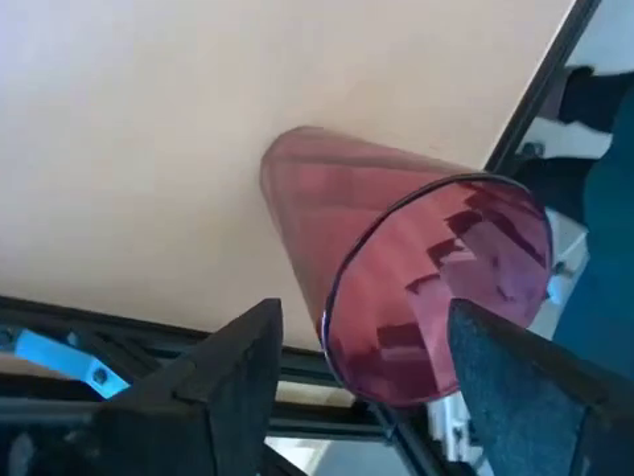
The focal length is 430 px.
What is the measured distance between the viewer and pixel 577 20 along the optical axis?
1.047 feet

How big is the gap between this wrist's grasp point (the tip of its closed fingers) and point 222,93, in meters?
0.19

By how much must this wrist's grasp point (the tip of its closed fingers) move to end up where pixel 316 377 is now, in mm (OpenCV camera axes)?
(-13, 89, 226)

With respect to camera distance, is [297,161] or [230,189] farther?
[230,189]

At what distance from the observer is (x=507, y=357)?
0.248ft

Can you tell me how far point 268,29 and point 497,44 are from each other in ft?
0.56

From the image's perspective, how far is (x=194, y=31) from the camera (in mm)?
233

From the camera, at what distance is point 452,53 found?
0.30 meters

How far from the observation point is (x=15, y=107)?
218 mm

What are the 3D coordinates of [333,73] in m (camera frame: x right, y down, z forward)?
(0.010, -0.104, 0.271)

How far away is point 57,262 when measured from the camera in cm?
25.6

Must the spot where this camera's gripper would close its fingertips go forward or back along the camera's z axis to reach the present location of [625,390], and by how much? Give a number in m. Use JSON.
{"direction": "back", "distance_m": 0.049}

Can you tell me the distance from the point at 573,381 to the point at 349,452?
0.33m

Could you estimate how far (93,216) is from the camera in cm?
25.3

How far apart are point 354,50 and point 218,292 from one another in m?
0.19

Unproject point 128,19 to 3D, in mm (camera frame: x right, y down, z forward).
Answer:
(-96, -112, 220)

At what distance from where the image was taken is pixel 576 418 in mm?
59

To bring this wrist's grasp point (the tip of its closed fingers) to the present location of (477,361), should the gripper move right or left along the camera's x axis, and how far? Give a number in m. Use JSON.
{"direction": "right", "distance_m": 0.021}

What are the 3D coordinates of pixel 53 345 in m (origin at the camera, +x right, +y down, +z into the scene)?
(-0.147, 0.060, 0.240)

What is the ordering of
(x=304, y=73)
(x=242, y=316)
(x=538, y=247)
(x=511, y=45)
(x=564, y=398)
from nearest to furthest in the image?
(x=564, y=398)
(x=242, y=316)
(x=538, y=247)
(x=304, y=73)
(x=511, y=45)

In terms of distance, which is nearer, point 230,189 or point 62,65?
point 62,65

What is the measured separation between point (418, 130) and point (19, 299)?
0.28 metres

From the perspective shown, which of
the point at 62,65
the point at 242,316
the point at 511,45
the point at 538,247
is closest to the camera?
the point at 242,316

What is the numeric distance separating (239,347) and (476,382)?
0.164ft

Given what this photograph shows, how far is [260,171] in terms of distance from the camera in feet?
0.91

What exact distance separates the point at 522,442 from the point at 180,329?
10.64 inches

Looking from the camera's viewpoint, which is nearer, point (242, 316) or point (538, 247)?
point (242, 316)
